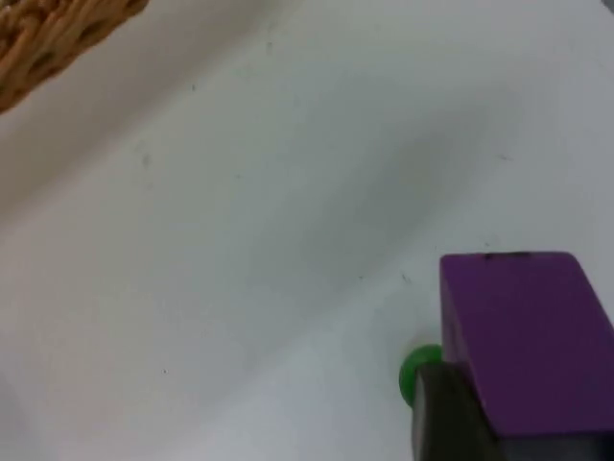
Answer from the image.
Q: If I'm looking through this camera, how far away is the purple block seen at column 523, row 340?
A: Roughly 10.1 centimetres from the viewpoint.
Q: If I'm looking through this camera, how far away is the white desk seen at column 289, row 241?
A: Roughly 39.0 centimetres from the viewpoint.
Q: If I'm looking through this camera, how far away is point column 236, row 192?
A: Roughly 39.3 centimetres from the viewpoint.
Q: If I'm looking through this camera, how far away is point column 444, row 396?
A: Roughly 9.7 centimetres from the viewpoint.
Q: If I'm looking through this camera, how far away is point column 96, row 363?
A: Roughly 37.1 centimetres from the viewpoint.
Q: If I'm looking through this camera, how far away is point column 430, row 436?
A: Roughly 8.6 centimetres from the viewpoint.
